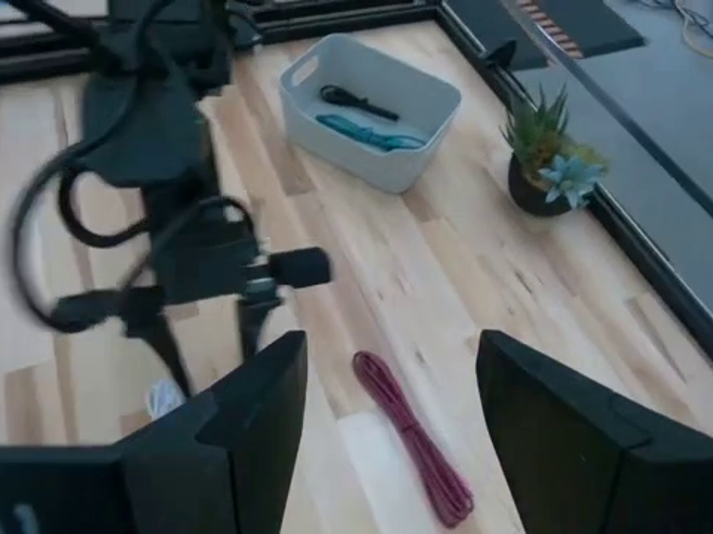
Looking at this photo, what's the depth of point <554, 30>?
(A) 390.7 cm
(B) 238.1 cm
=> B
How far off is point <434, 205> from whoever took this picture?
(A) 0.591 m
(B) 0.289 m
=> A
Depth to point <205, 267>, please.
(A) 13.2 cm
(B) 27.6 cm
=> B
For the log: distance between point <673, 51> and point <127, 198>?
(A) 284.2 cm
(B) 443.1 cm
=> A
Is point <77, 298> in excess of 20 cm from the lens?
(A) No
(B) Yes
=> B
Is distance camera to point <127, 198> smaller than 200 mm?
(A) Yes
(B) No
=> B
